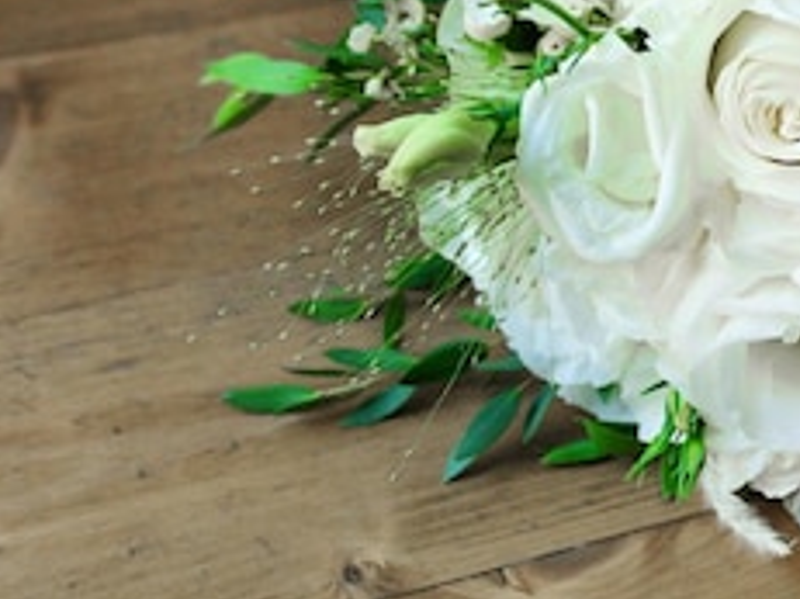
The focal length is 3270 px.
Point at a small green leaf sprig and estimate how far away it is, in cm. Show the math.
Location: (406, 365)
Edge pixels: (230, 389), (555, 389)
Span in the image = 555 - 230 = 325 px
Actual span ≈ 7.9 cm
Depth = focal length · actual span / span in the image = 3270 · 7.9 / 325 = 79.5 cm
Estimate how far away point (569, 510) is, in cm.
77.7
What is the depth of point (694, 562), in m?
0.766
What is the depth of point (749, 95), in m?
0.699
